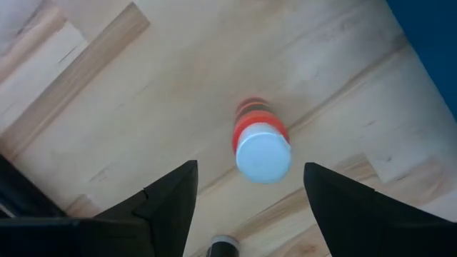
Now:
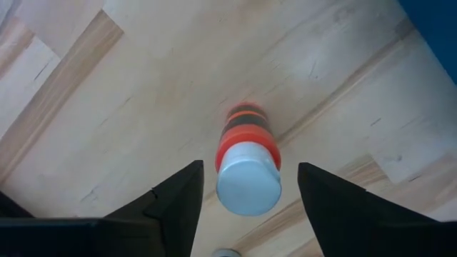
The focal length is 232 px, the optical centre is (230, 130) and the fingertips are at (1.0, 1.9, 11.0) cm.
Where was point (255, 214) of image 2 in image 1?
[270, 182]
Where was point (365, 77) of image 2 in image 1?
[363, 82]
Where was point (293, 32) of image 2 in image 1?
[302, 38]
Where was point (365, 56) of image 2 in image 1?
[364, 63]
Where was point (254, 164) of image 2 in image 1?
[269, 137]
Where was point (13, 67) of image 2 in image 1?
[42, 47]
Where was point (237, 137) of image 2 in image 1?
[251, 119]
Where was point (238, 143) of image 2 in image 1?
[253, 124]
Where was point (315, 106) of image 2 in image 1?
[316, 105]
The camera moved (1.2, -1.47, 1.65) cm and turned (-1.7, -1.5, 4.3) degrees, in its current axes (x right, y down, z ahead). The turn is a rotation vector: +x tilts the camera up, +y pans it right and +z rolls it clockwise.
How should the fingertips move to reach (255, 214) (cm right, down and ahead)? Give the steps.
In image 1: (270, 182)
Lens distortion: small
With the camera's turn undone = (270, 182) rotated by (1.7, 1.5, -4.3) degrees = (280, 172)
Parallax in y = 172 - 214 = -42 px
Pixels from centre = 172 - 130 = 42 px
Depth = (focal length · move down - pixels from centre · move ahead) / parallax = (232 · (-1.47) - 42 · 1.65) / (-42) = (-341.04 - 69.3) / (-42) = -410.34 / (-42) = 9.8 cm
Right of the camera = (x - centre x) · depth / focal length = (255 - 230) · 9.8 / 232 = 1.1 cm
Down from the camera = (y - centre y) · depth / focal length = (214 - 130) · 9.8 / 232 = 3.5 cm
Offset = (right, down, depth) - fingertips = (1.1, 3.5, 9.8) - (1.0, 1.9, 11.0) = (0.1, 1.6, -1.2) cm
Would closing now pinch that exact spot? maybe
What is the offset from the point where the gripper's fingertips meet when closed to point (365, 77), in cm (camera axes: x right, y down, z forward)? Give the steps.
In image 1: (363, 82)
Lens distortion: small
With the camera's turn undone = (363, 82) rotated by (1.7, 1.5, -4.3) degrees = (368, 64)
Parallax in y = 64 - 77 = -13 px
Pixels from centre = 64 - 130 = -66 px
Depth = (focal length · move down - pixels from centre · move ahead) / parallax = (232 · (-1.47) - (-66) · 1.65) / (-13) = (-341.04 - (-108.9)) / (-13) = -232.14 / (-13) = 17.9 cm
Right of the camera = (x - centre x) · depth / focal length = (365 - 230) · 17.9 / 232 = 10.4 cm
Down from the camera = (y - centre y) · depth / focal length = (77 - 130) · 17.9 / 232 = -4.1 cm
Offset = (right, down, depth) - fingertips = (10.4, -4.1, 17.9) - (1.0, 1.9, 11.0) = (9.4, -6.0, 6.9) cm
Would closing now pinch that exact spot? no
